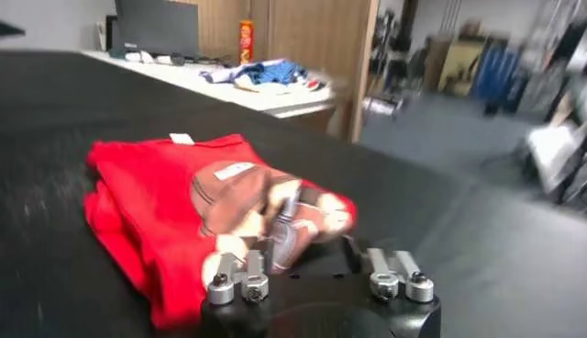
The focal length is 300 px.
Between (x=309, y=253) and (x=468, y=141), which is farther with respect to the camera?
(x=468, y=141)

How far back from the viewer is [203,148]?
36.7 centimetres

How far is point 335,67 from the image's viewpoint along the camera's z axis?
4.694ft

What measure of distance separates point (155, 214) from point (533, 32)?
25.619ft

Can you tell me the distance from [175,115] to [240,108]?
152 mm

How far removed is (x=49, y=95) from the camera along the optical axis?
67.2cm

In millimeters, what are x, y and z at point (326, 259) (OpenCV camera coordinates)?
(29, 78, 273)

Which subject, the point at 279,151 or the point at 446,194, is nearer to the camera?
the point at 446,194

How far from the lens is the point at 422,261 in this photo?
11.10 inches

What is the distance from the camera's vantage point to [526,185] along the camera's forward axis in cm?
249.3

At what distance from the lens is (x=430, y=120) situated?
14.012 ft

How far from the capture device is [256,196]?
276 millimetres

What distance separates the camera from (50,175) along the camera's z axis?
35.6cm

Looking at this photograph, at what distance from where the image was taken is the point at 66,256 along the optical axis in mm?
244

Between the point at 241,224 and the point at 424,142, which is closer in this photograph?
the point at 241,224

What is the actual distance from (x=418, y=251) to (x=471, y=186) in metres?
0.204

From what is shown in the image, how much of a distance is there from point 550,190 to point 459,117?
8.300 feet

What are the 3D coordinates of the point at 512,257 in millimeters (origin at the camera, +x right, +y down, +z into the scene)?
(216, 83, 297)

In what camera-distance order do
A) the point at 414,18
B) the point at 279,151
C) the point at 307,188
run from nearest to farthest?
1. the point at 307,188
2. the point at 279,151
3. the point at 414,18

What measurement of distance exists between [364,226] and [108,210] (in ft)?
0.823

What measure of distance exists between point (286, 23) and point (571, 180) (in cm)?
179.1

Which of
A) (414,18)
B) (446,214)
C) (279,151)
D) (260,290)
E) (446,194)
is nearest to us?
(260,290)

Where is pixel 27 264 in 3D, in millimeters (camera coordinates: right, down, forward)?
(-208, 71, 233)
